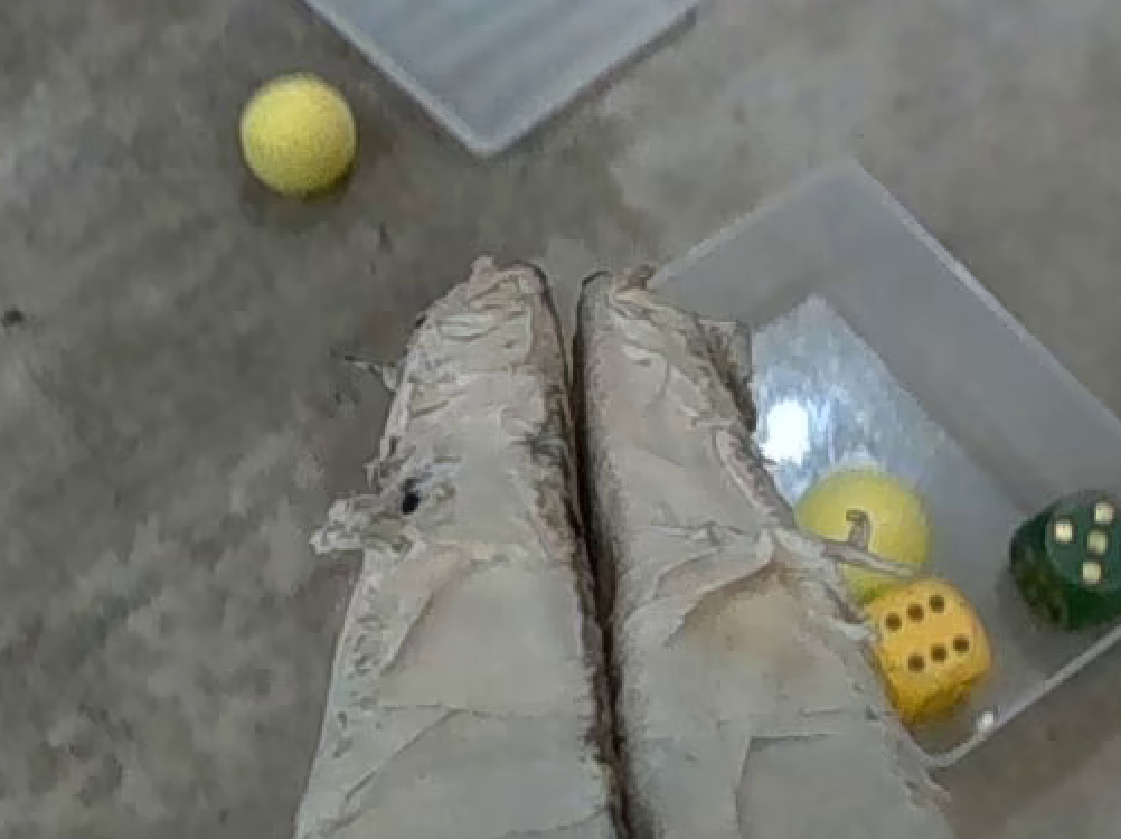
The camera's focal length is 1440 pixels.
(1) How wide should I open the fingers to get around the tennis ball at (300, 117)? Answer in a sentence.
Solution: It's about 6.5 centimetres across.
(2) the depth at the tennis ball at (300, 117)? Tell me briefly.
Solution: Looks like 81.1 centimetres.
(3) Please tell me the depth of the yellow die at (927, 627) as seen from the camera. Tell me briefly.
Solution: Estimated at 63.9 centimetres.
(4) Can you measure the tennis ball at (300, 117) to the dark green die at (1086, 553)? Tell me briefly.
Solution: About 46.6 centimetres, straight-line.
